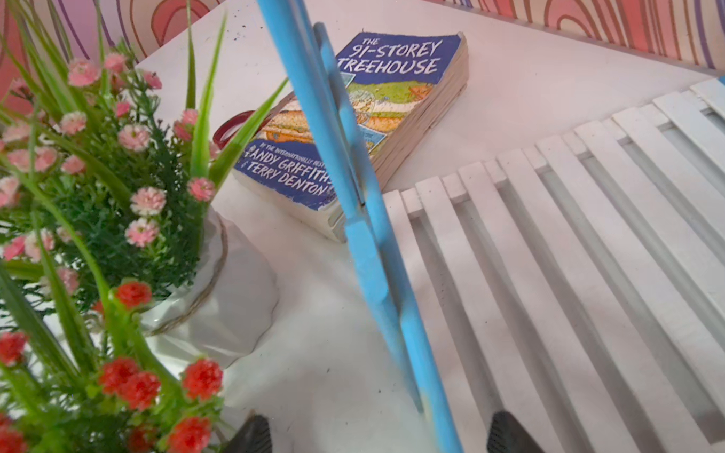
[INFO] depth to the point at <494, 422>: 8.9 cm.
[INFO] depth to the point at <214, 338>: 22.1 cm.
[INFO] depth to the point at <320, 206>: 25.8 cm.
